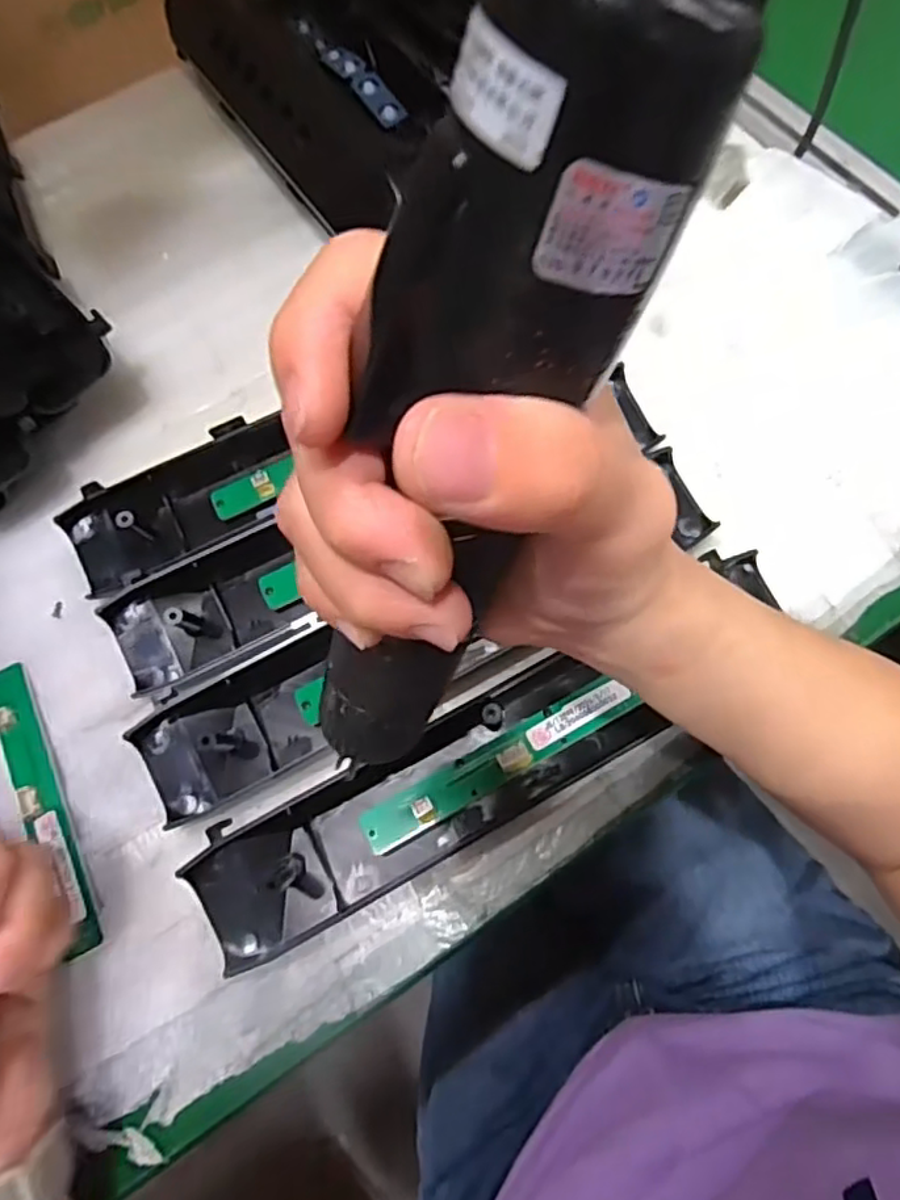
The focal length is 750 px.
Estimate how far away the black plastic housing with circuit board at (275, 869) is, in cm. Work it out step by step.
Opposite edges: (214, 937), (634, 699)
Physical size ≈ 20.8 cm
Apparent size = √((634 − 214)² + (937 − 699)²) = 483 px
Depth = focal length × physical size / apparent size = 750 × 20.8 / 483 = 32.3 cm
